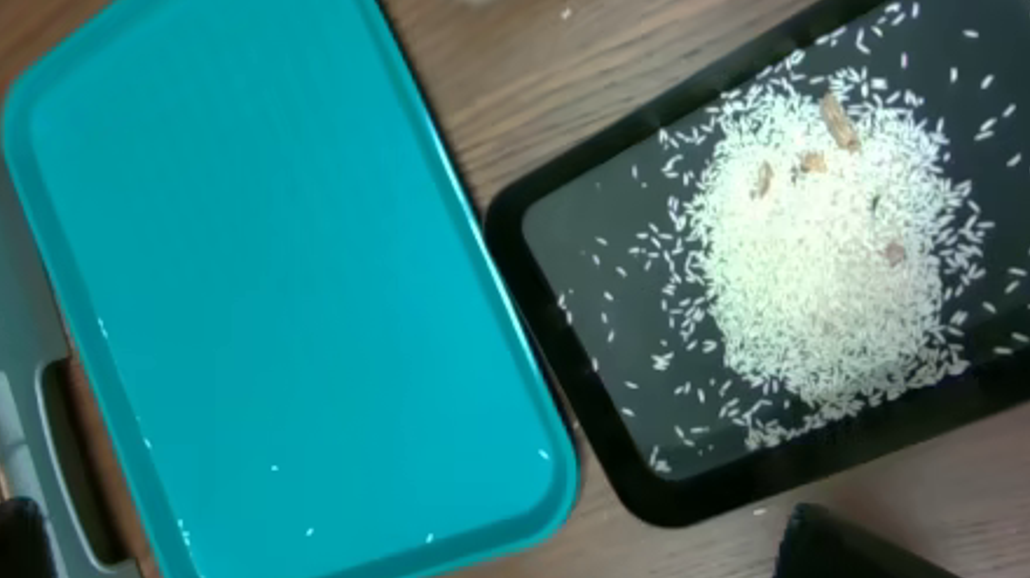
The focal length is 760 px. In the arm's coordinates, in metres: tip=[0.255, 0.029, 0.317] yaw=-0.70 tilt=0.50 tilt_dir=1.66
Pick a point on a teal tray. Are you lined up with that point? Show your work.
Teal tray: pixel (331, 410)
Spot straight below the gripper: (638, 285)
Error right in the picture ~ -0.182 m
Error up in the picture ~ -0.088 m
Picture right, in the arm's axes = (cos(yaw), sin(yaw)) = (cos(-0.70), sin(-0.70)) = (0.765, -0.644)
Picture up, in the arm's axes = (-sin(yaw), cos(yaw)) = (0.644, 0.765)
Move = error right * picture right + error up * picture up = -0.182 * (0.765, -0.644) + (-0.088) * (0.644, 0.765) = (-0.196, 0.050) m
New position = tip + move = (0.255, 0.029) + (-0.196, 0.050) = (0.059, 0.079) m
Distance to move = sqrt((-0.196)**2 + 0.050**2) = 0.202 m
Lined up (within 0.02 m)? 0.202 >= 0.02, so no
